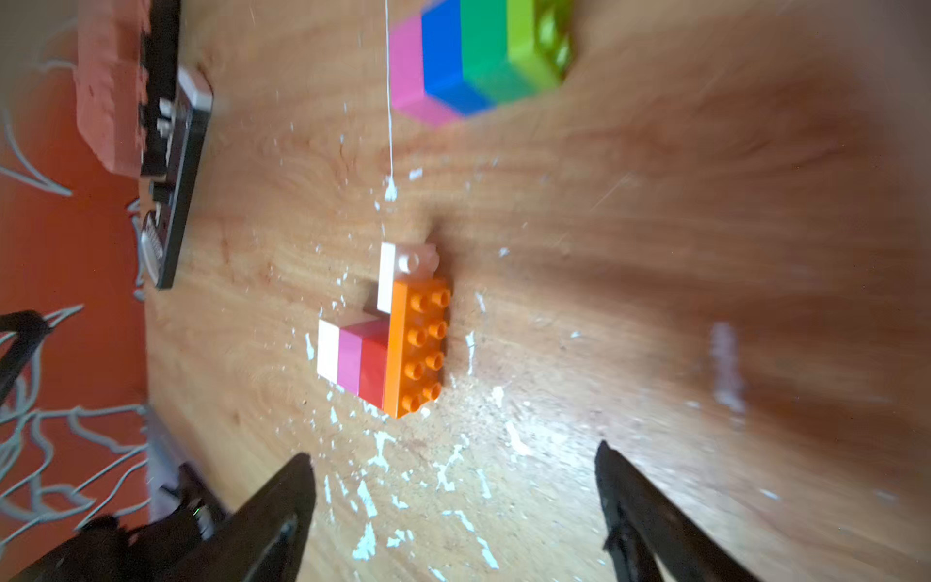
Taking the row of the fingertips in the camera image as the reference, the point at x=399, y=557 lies below it.
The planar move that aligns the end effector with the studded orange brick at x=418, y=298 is 1.9 cm left and 1.4 cm up.
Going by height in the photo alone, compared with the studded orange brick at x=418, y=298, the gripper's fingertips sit lower.
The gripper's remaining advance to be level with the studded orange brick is 7.1 cm.
